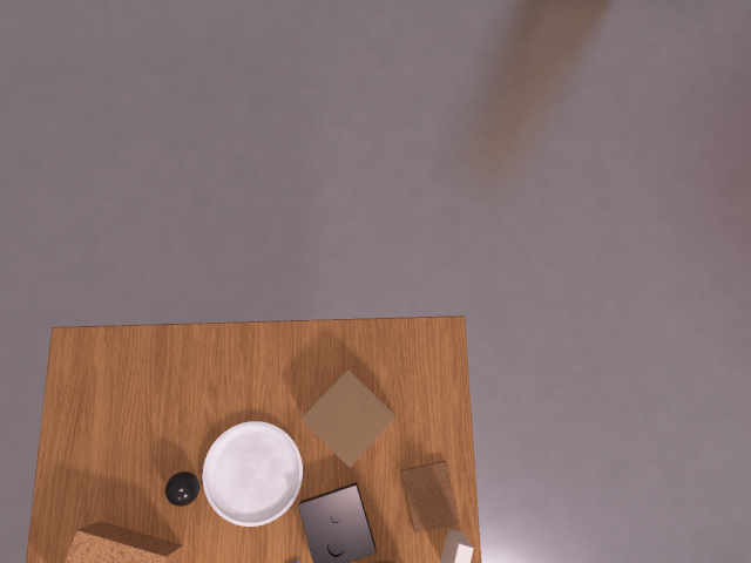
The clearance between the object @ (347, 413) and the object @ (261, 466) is 29 mm.
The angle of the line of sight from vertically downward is 14°.
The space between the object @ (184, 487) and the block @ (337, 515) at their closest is 130 mm.
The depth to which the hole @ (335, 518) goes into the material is 7 mm.
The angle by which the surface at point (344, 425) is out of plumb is 90°.
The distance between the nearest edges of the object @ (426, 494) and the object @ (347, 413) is 53 mm.
